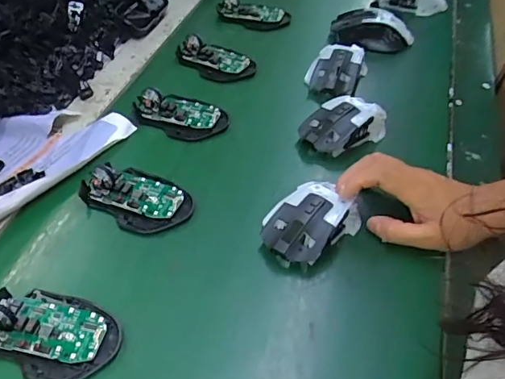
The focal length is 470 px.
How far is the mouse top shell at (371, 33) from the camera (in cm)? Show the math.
Opposite edges: (331, 23), (414, 39)
Actual size ≈ 12.6 cm
Size in pixels = √((414 − 331)² + (39 − 23)²) = 85 px
Depth = focal length × actual size ÷ size in pixels = 470 × 12.6 ÷ 85 = 69.7 cm
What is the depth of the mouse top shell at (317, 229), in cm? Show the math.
Opposite edges: (281, 264), (357, 204)
Actual size ≈ 8.9 cm
Size in pixels = √((357 − 281)² + (264 − 204)²) = 97 px
Depth = focal length × actual size ÷ size in pixels = 470 × 8.9 ÷ 97 = 43.1 cm
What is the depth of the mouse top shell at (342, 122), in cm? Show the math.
Opposite edges: (299, 140), (384, 110)
Actual size ≈ 10.3 cm
Size in pixels = √((384 − 299)² + (140 − 110)²) = 90 px
Depth = focal length × actual size ÷ size in pixels = 470 × 10.3 ÷ 90 = 53.8 cm
